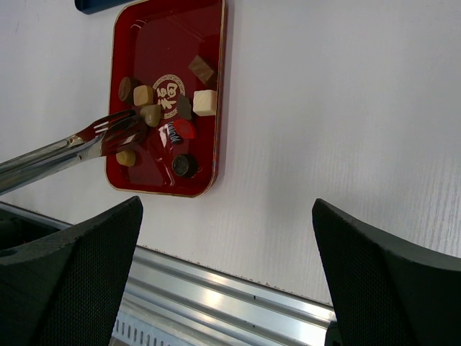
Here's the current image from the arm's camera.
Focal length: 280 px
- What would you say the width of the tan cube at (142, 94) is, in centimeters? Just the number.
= 2.7
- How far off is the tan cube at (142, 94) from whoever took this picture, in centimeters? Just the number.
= 35.3
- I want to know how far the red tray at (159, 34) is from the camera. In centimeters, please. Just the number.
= 35.9
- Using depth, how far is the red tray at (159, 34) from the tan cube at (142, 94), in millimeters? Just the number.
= 81
